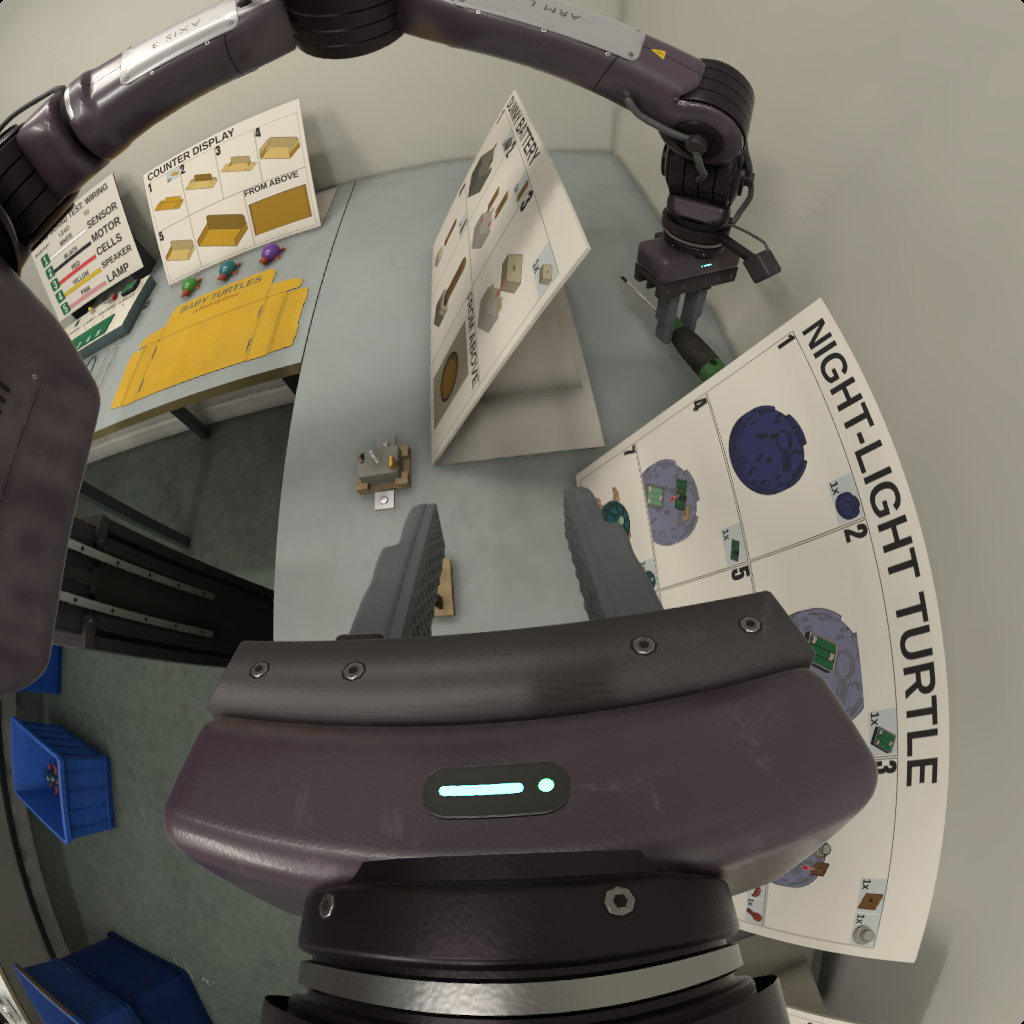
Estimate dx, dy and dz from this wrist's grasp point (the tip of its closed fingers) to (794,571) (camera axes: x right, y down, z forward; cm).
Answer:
(17.6, 3.4, 6.1)

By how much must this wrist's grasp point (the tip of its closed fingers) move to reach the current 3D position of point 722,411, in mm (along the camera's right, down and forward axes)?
(159, -77, 125)

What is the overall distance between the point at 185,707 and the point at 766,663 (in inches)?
68.21

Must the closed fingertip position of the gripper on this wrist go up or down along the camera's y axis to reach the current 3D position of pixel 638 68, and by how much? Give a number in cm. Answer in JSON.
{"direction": "up", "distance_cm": 29.9}

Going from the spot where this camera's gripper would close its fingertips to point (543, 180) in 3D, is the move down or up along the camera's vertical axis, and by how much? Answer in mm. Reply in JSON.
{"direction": "up", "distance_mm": 275}

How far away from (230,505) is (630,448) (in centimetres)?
152.8

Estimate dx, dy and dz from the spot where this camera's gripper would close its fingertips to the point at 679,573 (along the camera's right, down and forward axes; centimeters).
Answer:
(13.1, 4.4, 14.9)

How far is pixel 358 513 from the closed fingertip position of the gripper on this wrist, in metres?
0.34

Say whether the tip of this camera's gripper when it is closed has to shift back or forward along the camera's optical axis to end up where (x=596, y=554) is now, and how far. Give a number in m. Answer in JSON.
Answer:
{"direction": "back", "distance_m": 0.046}

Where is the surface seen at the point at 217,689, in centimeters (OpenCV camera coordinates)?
(-5.6, 3.4, 6.5)

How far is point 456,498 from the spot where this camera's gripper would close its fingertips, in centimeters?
30.5

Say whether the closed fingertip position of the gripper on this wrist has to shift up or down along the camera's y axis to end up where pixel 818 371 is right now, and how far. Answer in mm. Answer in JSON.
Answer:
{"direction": "up", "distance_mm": 91}

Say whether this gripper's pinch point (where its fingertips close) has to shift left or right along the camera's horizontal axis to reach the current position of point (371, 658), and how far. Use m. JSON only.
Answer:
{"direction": "left", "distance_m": 0.022}

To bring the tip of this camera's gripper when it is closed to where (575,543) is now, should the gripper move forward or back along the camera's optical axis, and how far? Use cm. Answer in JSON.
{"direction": "back", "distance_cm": 3.1}

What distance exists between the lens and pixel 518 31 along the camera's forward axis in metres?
0.16

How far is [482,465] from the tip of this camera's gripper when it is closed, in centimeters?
31.8

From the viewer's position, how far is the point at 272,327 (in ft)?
1.93

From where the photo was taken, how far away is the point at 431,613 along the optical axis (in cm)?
12.8

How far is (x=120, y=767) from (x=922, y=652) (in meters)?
2.21

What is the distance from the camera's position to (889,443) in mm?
173
